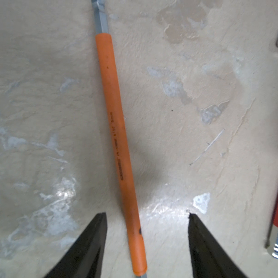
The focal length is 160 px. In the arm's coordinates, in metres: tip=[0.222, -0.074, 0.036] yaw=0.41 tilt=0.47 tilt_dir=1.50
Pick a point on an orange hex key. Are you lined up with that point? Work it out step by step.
Orange hex key: at (118, 135)
Where the gripper would land: (139, 209)
Gap right in the picture ≈ -0.014 m
Gap up in the picture ≈ 0.050 m
Picture right, in the arm's axes = (cos(yaw), sin(yaw)) = (cos(0.41), sin(0.41)) = (0.917, 0.399)
Picture up, in the arm's axes = (-sin(yaw), cos(yaw)) = (-0.399, 0.917)
Move = gap right × picture right + gap up × picture up = -0.014 × (0.917, 0.399) + 0.050 × (-0.399, 0.917) = (-0.033, 0.040) m
Target = tip + move = (0.222, -0.074) + (-0.033, 0.040) = (0.189, -0.034) m
Length of the move = √((-0.033)² + 0.040²) = 0.052 m
Lined up (within 0.02 m)? 0.052 ≥ 0.02, so no
